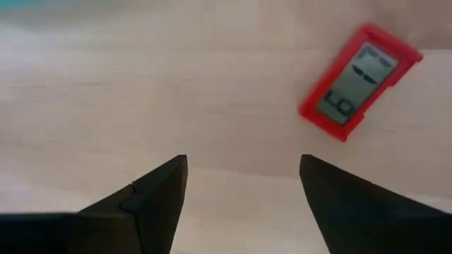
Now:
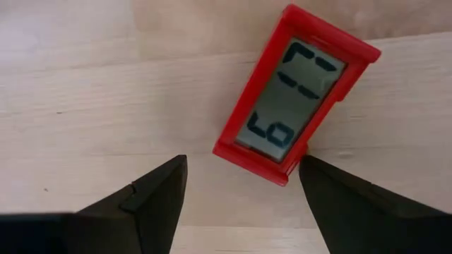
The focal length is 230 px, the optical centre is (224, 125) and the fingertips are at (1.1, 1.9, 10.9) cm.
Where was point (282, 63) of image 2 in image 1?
[356, 58]
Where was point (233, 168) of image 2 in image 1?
[306, 128]
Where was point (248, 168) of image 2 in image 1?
[321, 127]
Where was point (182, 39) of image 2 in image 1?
[287, 37]
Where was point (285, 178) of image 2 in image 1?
[345, 137]
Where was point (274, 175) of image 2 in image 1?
[337, 134]
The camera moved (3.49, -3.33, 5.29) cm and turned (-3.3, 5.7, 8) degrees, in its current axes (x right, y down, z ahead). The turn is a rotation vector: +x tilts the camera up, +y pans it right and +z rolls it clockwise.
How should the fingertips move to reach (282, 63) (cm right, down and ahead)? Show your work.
Match in image 1: (356, 58)
Lens distortion: small
With the camera's turn undone = (356, 58) rotated by (3.3, -5.7, -8) degrees = (319, 31)
Parallax in x = 319 − 282 = 37 px
Pixels from centre = 319 − 224 = 95 px
Depth = (focal length × move right − pixels from centre × move ahead) / parallax = (230 × 3.49 − 95 × 5.29) / 37 = (802.7 − 502.55) / 37 = 300.15 / 37 = 8.1 cm
Right of the camera = (x − centre x) × depth / focal length = (282 − 224) × 8.1 / 230 = 2.0 cm
Down from the camera = (y − centre y) × depth / focal length = (63 − 125) × 8.1 / 230 = -2.2 cm
From the fingertips = (right, down, depth) − fingertips = (2.0, -2.2, 8.1) − (1.1, 1.9, 10.9) = (0.9, -4.1, -2.8) cm
If I closed now, would that point be between the fingertips? no
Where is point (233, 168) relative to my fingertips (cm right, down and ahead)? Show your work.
Match in image 1: (306, 128)
Lens distortion: small
With the camera's turn undone = (306, 128) rotated by (3.3, -5.7, -8) degrees = (280, 105)
Parallax in y = 105 − 168 = -63 px
Pixels from centre = 105 − 125 = -20 px
Depth = (focal length × move down − pixels from centre × move ahead) / parallax = (230 × (-3.33) − (-20) × 5.29) / (-63) = (-765.9 − (-105.8)) / (-63) = -660.1 / (-63) = 10.5 cm
Right of the camera = (x − centre x) × depth / focal length = (233 − 224) × 10.5 / 230 = 0.4 cm
Down from the camera = (y − centre y) × depth / focal length = (168 − 125) × 10.5 / 230 = 2.0 cm
From the fingertips = (right, down, depth) − fingertips = (0.4, 2.0, 10.5) − (1.1, 1.9, 10.9) = (-0.7, 0.1, -0.4) cm
If I closed now, would that point be between the fingertips? yes
